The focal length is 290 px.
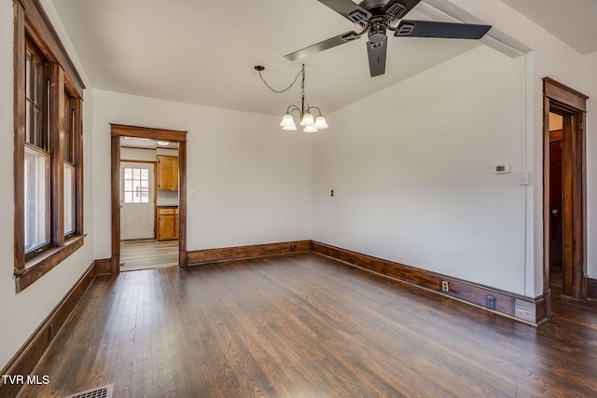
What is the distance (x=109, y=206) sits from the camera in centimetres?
447

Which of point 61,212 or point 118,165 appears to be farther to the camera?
point 118,165

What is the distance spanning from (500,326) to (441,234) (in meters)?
1.15

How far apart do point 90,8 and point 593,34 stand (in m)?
4.86

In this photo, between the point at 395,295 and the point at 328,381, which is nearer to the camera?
the point at 328,381

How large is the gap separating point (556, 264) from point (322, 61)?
494cm

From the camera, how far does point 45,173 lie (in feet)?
8.16

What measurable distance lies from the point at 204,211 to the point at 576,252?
524 centimetres

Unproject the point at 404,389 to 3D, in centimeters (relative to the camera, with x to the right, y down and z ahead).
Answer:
(66, 119, 180)

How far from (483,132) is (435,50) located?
1.04m

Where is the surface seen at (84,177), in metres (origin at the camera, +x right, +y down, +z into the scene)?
(-2.74, -0.28, 3.69)

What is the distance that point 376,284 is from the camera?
12.6ft

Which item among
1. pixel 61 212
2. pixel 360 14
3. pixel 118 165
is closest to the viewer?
pixel 360 14

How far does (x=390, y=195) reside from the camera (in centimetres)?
421

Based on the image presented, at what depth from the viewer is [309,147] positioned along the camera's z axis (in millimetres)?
6148

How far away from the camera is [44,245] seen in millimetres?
2412

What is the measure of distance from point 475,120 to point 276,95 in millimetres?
2794

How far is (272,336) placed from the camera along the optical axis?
98.3 inches

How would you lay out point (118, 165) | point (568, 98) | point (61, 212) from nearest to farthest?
1. point (61, 212)
2. point (568, 98)
3. point (118, 165)

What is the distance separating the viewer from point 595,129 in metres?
3.32

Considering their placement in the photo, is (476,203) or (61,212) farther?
(476,203)

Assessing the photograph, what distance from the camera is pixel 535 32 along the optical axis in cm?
279

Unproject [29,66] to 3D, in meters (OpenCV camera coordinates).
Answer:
(-2.09, -1.03, 2.23)
